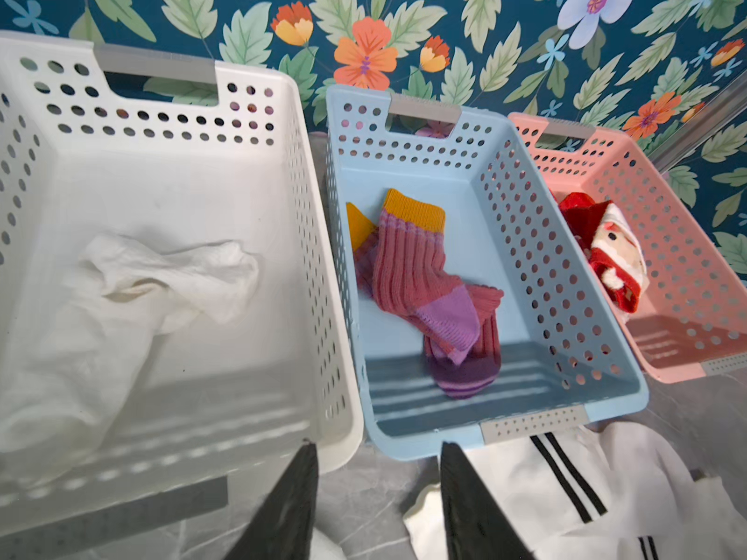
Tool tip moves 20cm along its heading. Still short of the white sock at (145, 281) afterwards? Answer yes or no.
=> No.
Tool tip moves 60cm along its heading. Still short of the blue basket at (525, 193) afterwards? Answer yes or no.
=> No.
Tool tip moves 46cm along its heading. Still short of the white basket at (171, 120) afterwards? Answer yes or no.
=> No.
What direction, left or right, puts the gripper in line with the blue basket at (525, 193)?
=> Right.
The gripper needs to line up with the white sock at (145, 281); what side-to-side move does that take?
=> Left by 6.2in.
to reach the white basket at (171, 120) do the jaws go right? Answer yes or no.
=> No.
